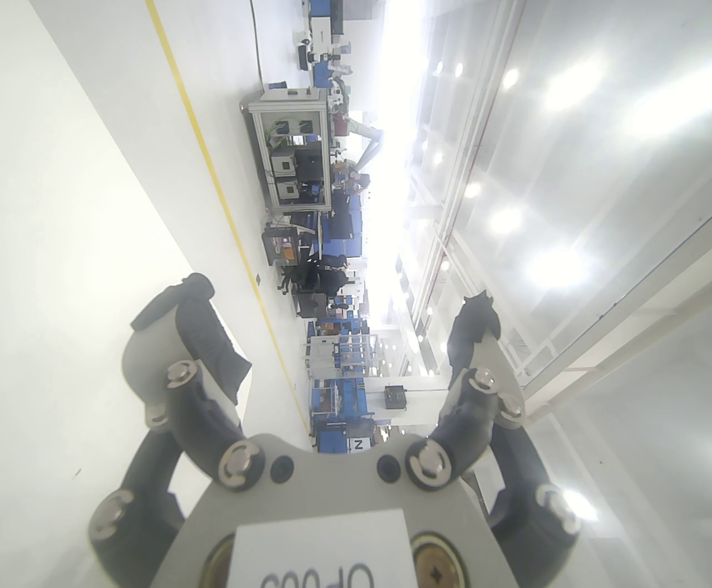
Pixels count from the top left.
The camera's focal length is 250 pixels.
Estimate the distance from the camera to pixel 300,312.

16.8 ft.

Estimate the distance from the camera to pixel 491,45.

12.9 ft.

Estimate the distance from the camera to pixel 512,218.

14.8 ft.

Estimate the distance from the camera to pixel 177,34.

5.2 ft.

Estimate the distance from the camera to pixel 455,214.

19.0 ft.

Estimate the distance from the camera to pixel 532,211.

13.5 ft.

